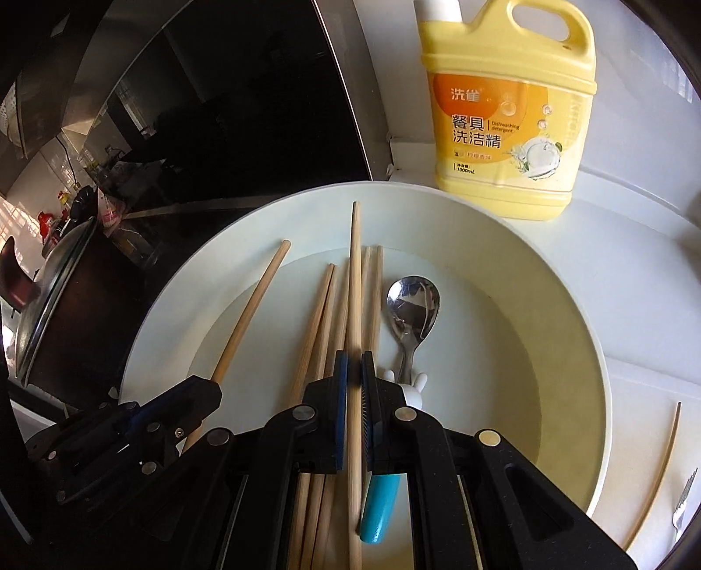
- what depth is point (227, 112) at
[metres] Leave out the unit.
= 0.223
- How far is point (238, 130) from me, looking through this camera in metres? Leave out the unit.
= 0.242
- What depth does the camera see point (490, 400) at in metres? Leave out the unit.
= 0.135
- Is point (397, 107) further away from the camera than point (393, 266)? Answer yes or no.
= yes
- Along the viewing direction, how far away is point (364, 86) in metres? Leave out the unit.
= 0.201
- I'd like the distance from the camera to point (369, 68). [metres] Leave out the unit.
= 0.199
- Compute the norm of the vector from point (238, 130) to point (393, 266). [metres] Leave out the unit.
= 0.236
